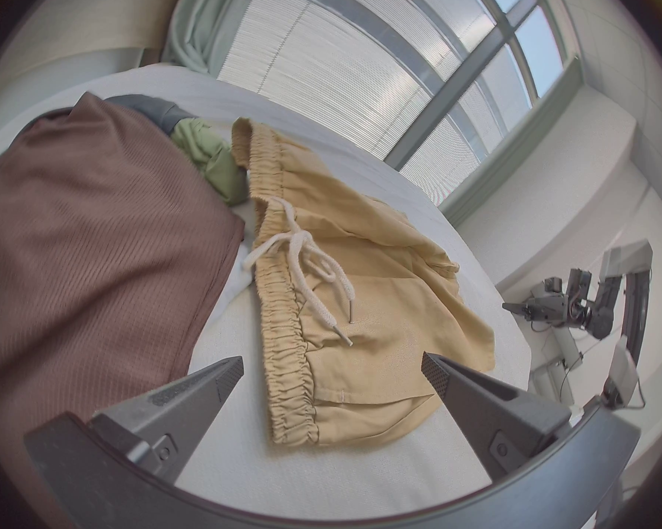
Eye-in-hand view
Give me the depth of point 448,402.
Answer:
I'd estimate 2.5 inches.
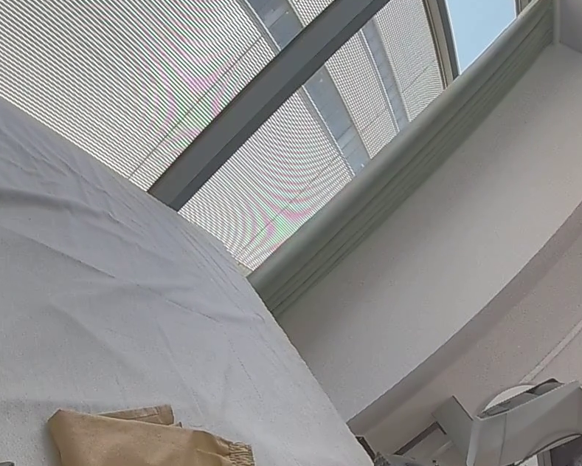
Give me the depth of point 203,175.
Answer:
I'd estimate 61.3 inches.
